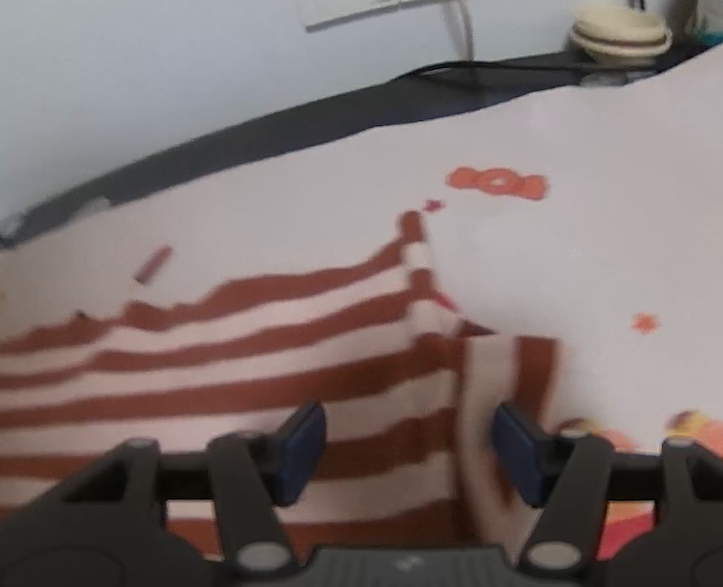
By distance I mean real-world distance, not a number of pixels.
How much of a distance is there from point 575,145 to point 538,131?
3.0 cm

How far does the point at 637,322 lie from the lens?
196 millimetres

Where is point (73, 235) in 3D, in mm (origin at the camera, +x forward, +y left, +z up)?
(400, 269, 53)

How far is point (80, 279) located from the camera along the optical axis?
34.9 cm

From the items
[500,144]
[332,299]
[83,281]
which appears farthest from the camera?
[83,281]

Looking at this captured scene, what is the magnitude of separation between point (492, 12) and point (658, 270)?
0.28m

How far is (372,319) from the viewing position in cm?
22.3

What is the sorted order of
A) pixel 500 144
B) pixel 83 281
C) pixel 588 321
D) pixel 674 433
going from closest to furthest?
pixel 674 433 < pixel 588 321 < pixel 500 144 < pixel 83 281

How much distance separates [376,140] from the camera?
13.47 inches

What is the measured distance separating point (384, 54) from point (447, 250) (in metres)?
0.24

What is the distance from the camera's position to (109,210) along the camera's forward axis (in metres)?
0.40

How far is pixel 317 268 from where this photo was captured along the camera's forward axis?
0.895ft

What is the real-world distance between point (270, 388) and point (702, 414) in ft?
0.62

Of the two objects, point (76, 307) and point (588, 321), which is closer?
point (588, 321)

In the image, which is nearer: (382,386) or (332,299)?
(382,386)

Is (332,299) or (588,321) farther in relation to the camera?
(332,299)

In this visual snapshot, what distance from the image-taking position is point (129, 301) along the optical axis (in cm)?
29.2

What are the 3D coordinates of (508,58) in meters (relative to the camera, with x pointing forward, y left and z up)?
(0.393, -0.128, 0.213)

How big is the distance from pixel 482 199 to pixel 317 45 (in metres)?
0.24

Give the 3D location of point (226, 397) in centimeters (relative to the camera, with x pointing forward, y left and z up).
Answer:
(22.4, 6.5, -4.9)

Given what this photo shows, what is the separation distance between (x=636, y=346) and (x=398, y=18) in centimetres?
33.3

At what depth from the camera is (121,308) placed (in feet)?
1.01

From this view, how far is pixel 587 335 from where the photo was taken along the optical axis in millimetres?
200
